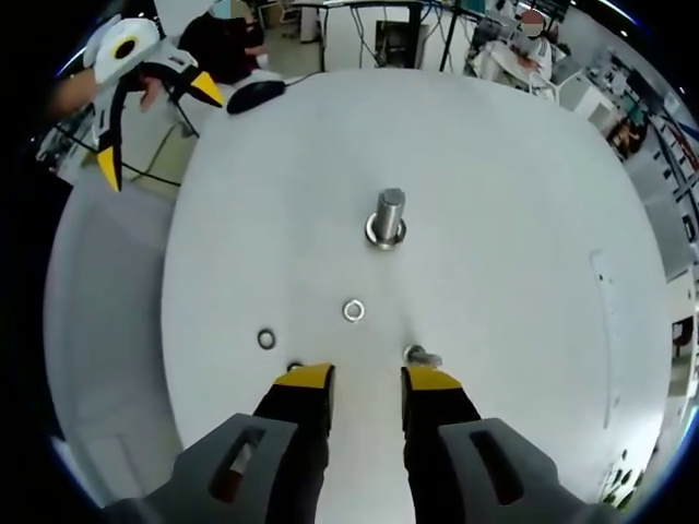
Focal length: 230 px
farther object (the spot at (487, 87) | the spot at (507, 348)): The spot at (487, 87)
farther of the spot at (492, 162) and the spot at (534, 312): The spot at (492, 162)
line length the spot at (403, 147) to the spot at (492, 162): 12.6 cm
